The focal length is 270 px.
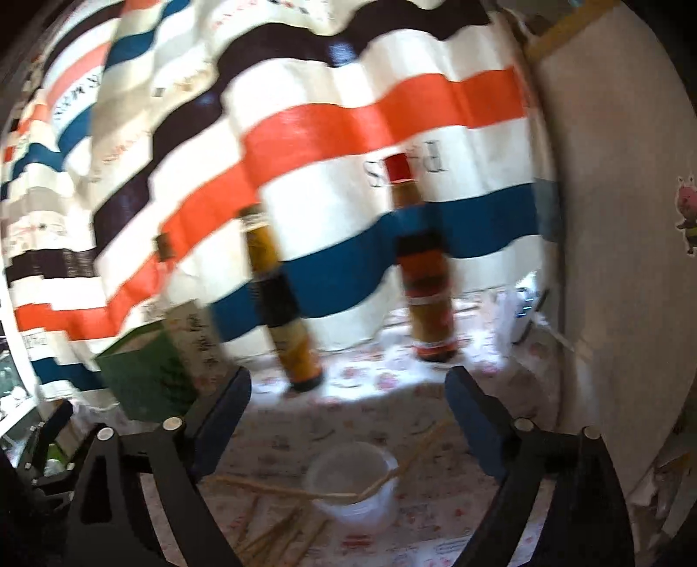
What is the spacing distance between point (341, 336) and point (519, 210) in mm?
252

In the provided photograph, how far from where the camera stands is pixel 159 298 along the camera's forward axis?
0.38m

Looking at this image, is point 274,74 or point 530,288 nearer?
point 274,74

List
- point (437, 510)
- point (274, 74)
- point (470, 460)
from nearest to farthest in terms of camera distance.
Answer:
point (274, 74) < point (437, 510) < point (470, 460)

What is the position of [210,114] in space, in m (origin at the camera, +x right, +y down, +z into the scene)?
(-0.177, -0.229, 0.251)

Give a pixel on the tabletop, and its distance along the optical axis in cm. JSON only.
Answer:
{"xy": [370, 397], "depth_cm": 30.0}

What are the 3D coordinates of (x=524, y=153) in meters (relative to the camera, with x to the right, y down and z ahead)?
(0.190, -0.152, 0.213)

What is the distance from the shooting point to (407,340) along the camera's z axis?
385mm

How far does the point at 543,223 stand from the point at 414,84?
0.20 m

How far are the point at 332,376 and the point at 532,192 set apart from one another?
346 millimetres

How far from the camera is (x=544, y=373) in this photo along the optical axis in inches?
10.05

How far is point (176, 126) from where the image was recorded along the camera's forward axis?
0.816 ft

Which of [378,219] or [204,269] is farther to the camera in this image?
[204,269]

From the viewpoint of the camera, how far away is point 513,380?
10.77 inches

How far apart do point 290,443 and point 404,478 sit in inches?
6.69

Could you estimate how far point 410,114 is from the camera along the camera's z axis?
0.758 feet

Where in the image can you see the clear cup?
[353, 488]

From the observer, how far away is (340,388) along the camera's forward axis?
32.8 cm

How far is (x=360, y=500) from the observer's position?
204 mm
